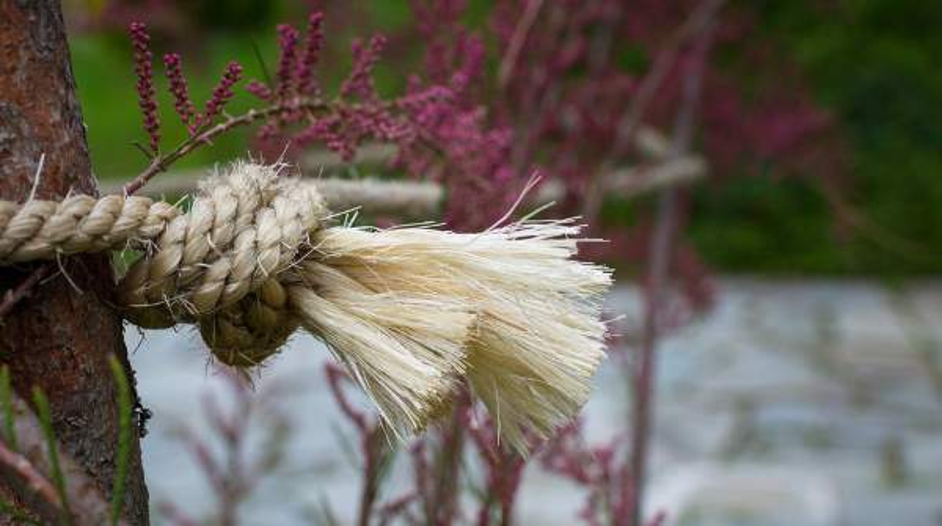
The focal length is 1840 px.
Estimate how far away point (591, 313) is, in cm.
49.6
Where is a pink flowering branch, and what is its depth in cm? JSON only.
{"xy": [145, 82], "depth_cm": 46.9}
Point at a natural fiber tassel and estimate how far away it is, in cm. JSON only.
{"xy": [503, 303], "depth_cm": 48.4}
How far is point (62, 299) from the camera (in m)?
0.454
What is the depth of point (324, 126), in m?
0.511
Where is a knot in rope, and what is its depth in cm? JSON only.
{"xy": [228, 263], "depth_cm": 46.4}
